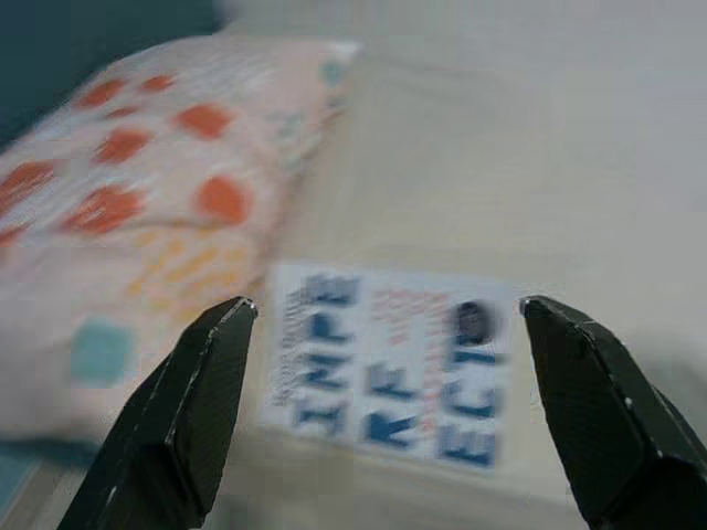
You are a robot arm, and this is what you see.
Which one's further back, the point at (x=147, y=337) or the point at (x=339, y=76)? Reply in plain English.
It's the point at (x=339, y=76).

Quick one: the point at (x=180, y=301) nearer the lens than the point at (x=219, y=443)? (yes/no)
No

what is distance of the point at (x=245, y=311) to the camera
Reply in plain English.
Approximately 10.4cm.

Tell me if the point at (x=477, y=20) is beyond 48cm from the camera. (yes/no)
Yes

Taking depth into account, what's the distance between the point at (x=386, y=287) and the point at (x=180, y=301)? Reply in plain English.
Looks like 18.1cm.

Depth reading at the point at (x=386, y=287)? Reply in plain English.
About 36.0cm.

